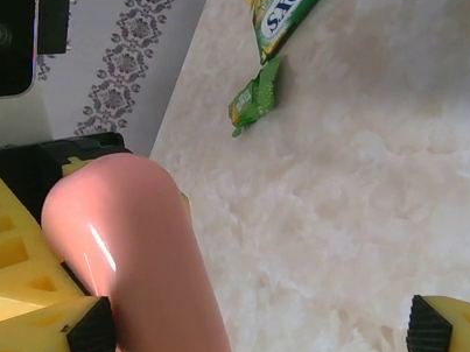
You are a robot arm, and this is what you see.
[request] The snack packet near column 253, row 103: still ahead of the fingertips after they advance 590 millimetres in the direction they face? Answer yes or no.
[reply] No.
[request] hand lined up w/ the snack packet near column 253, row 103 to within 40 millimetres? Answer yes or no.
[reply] No.
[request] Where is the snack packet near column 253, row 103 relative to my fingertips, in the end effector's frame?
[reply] 6 millimetres left; 84 millimetres down; 350 millimetres forward.
